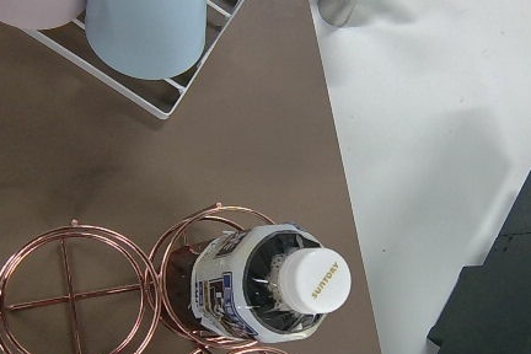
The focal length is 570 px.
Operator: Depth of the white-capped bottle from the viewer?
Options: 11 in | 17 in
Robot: 11 in
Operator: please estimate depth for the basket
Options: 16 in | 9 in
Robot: 16 in
